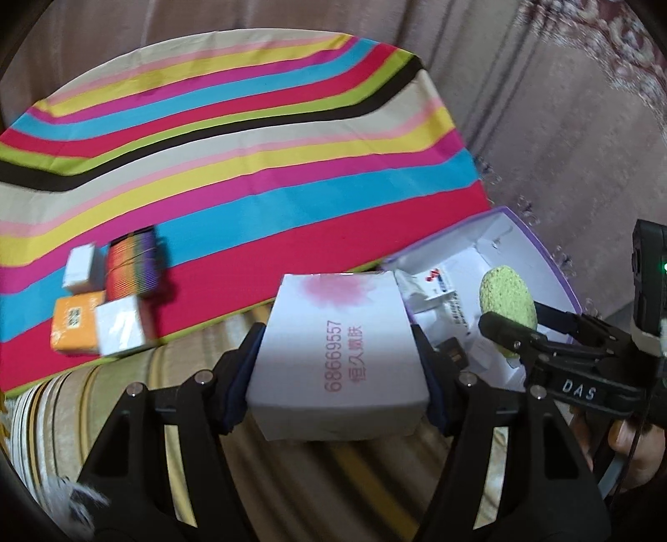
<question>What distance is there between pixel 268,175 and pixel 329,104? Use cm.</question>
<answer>around 27.2 cm</answer>
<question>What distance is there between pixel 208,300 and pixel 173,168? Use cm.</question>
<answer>around 21.1 cm</answer>
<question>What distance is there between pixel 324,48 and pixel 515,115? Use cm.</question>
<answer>around 71.9 cm</answer>
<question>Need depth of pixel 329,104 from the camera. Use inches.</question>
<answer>around 17.8 in</answer>
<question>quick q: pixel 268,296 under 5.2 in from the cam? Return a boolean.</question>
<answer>false</answer>
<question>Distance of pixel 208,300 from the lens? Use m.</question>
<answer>around 0.197 m</answer>
